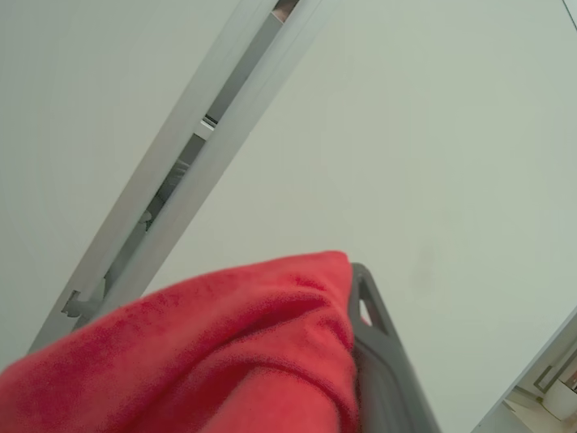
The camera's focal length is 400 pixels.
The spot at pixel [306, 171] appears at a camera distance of 566 millimetres.
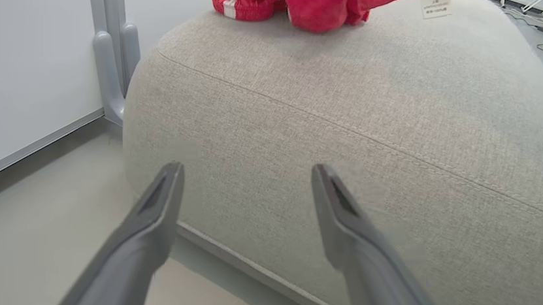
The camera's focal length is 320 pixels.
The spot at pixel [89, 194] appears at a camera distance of 562 millimetres.
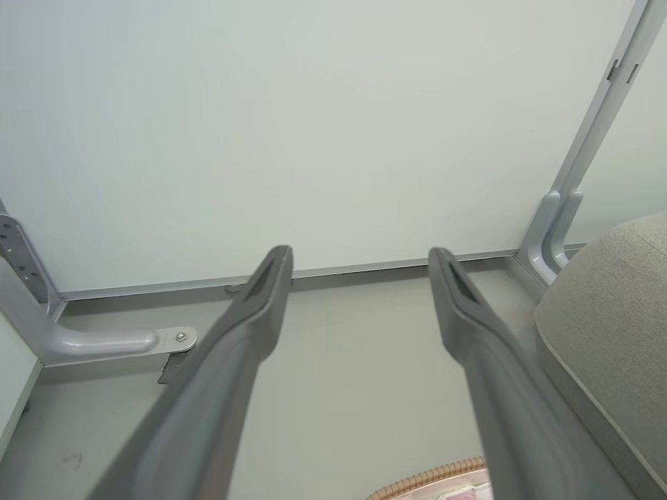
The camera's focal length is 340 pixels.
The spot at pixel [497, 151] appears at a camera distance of 606 millimetres.
